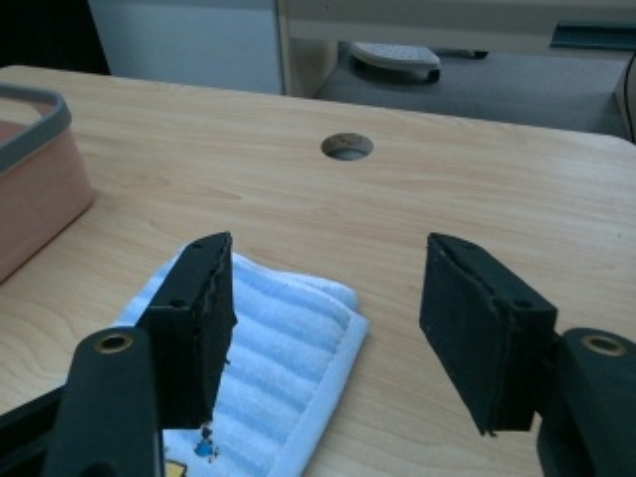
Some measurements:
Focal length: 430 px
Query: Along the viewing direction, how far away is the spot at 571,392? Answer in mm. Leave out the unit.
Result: 63
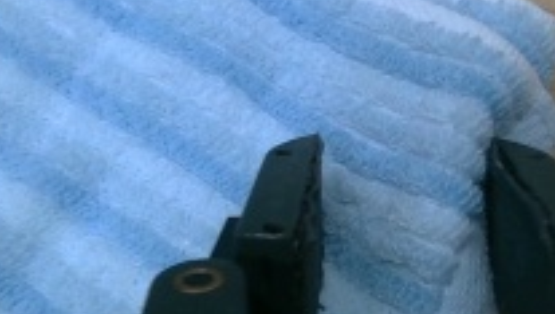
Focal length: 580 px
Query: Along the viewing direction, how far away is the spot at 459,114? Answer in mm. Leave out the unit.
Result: 99
